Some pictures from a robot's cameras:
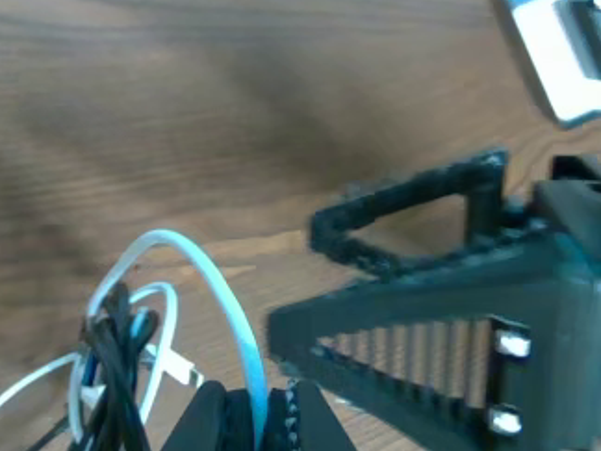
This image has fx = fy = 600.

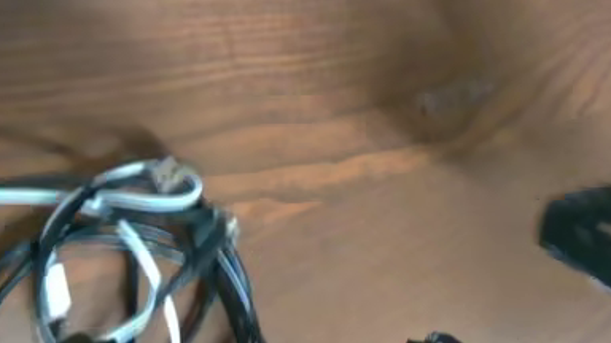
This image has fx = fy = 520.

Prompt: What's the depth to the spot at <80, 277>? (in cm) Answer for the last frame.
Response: 21.8

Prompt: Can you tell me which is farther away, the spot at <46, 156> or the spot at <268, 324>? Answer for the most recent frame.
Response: spot at <268, 324>

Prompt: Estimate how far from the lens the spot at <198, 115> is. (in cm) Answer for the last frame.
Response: 26.4

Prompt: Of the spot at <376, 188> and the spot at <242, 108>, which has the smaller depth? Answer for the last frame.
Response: spot at <242, 108>

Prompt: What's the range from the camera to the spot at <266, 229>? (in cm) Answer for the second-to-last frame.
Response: 45.4

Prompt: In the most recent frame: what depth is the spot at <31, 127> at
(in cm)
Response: 21.8

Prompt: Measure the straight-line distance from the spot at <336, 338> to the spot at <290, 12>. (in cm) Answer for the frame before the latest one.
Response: 45.5

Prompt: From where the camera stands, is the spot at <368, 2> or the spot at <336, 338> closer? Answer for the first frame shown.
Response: spot at <336, 338>

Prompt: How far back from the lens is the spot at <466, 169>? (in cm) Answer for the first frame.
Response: 22.4

